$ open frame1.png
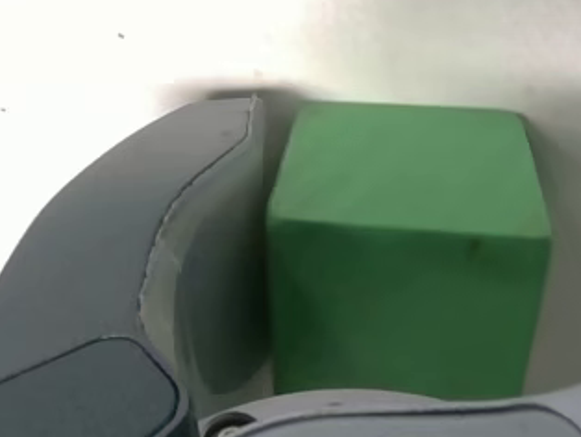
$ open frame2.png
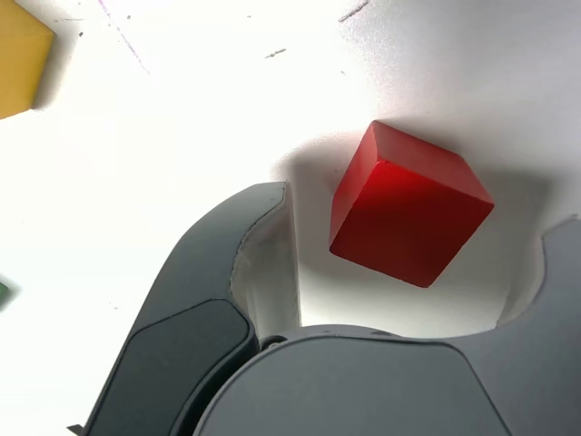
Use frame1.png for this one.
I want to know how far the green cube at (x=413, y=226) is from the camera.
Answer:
About 105 mm.
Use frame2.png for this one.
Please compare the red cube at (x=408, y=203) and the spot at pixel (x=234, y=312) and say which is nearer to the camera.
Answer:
The spot at pixel (x=234, y=312).
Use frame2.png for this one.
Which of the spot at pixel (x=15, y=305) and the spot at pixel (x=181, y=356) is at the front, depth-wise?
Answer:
The spot at pixel (x=181, y=356).
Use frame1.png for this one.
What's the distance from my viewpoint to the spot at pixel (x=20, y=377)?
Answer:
About 72 mm.
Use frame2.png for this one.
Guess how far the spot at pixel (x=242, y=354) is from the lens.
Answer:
About 66 mm.
